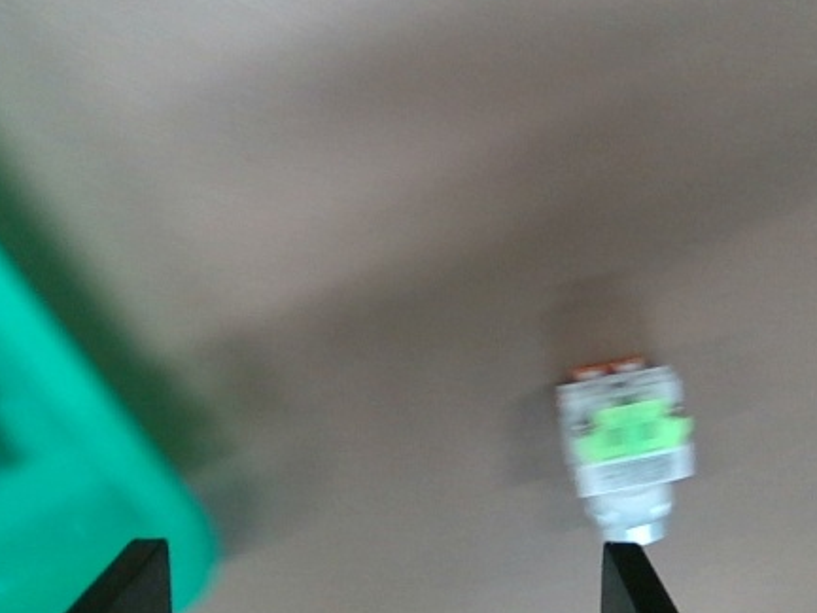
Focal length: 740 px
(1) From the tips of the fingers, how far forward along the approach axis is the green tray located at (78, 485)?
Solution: about 0.101m
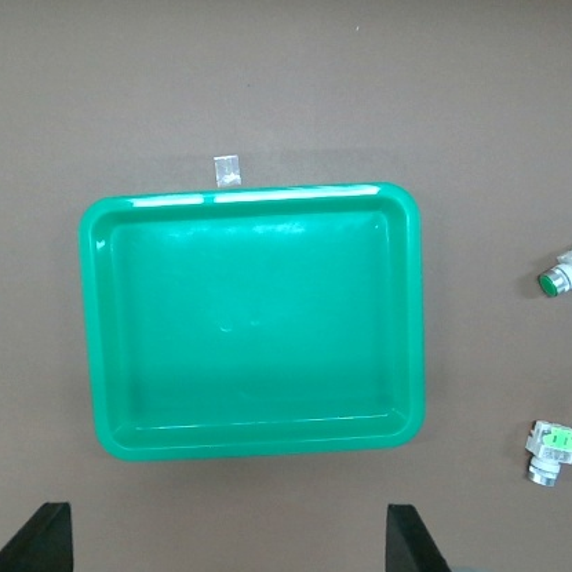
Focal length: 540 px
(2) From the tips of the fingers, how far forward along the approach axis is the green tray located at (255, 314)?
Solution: about 0.390m
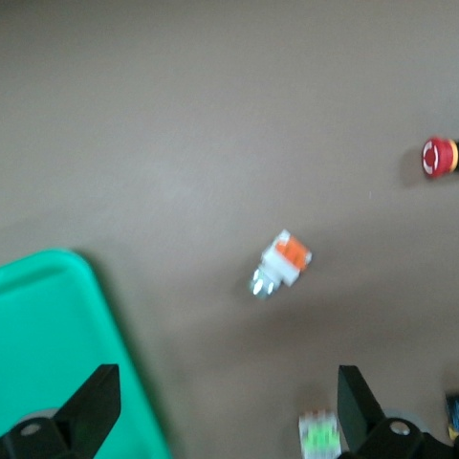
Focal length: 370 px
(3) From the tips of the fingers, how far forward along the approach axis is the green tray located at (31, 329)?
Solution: about 0.202m
